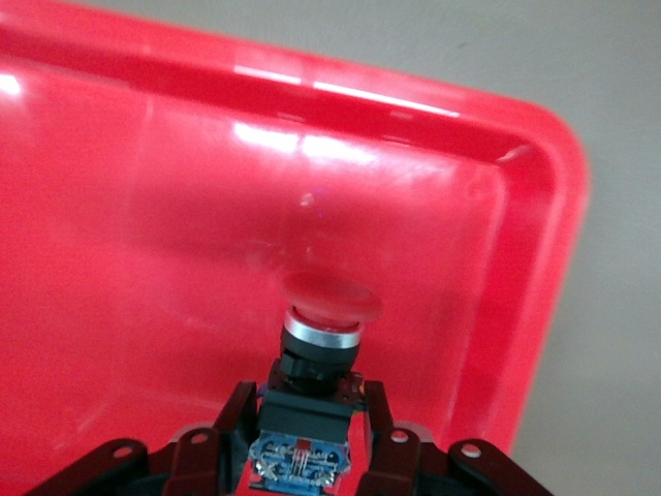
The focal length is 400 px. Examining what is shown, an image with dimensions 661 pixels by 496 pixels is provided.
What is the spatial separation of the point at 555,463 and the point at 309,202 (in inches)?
8.21

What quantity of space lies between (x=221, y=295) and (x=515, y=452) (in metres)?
0.191

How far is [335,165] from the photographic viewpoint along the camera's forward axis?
19.8cm

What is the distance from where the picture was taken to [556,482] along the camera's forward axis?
23.5 cm

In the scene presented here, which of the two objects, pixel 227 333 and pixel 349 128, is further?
pixel 227 333

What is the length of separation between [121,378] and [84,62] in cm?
15.8

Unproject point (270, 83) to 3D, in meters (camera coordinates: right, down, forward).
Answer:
(-0.027, -0.071, 0.168)

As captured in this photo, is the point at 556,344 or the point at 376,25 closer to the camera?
the point at 376,25

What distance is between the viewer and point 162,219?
0.201 metres

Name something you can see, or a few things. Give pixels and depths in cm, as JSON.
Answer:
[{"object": "red button", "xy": [321, 337], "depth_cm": 13.6}, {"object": "tray floor", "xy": [156, 207], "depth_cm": 19.9}]

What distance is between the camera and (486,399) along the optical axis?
0.657ft

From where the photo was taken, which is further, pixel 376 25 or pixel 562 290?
pixel 562 290

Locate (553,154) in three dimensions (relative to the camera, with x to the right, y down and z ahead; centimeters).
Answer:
(9.4, -4.2, 17.1)

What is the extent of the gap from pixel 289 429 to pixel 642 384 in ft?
0.686

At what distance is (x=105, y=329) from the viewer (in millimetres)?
210

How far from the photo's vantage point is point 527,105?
16.7 cm

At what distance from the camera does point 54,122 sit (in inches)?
7.52

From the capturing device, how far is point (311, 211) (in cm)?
20.2
